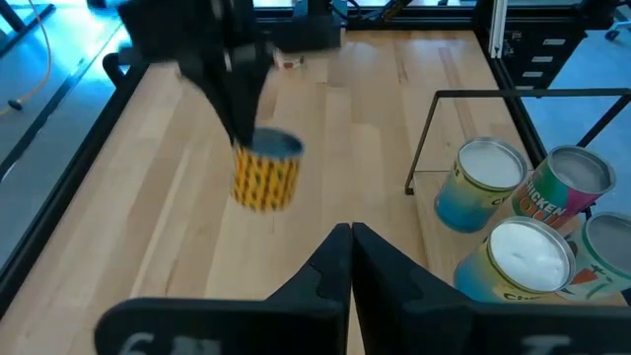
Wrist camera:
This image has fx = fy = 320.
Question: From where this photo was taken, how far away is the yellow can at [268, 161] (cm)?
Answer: 27.5 centimetres from the camera.

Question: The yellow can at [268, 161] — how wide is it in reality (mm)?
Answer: Looks like 56 millimetres.

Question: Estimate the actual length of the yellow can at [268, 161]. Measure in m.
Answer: My estimate is 0.082 metres.

